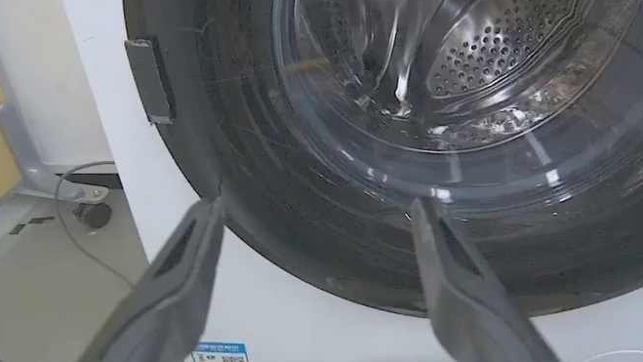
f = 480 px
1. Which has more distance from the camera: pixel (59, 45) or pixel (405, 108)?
Pixel (59, 45), it's more distant.
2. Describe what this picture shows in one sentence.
A two-fingered gripper is in front of a white front-loading washing machine with a dark-rimmed round glass door, and a cable lies on the floor to the left.
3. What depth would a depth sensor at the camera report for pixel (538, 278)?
The depth is 0.399 metres.
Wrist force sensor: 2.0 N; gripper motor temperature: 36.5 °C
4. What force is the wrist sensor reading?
The wrist force sensor reads 2.0 N.
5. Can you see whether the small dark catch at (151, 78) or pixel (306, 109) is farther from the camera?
Pixel (306, 109) is further.
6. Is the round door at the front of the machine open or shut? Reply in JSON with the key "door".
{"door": "shut"}
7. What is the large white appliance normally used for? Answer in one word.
Laundry
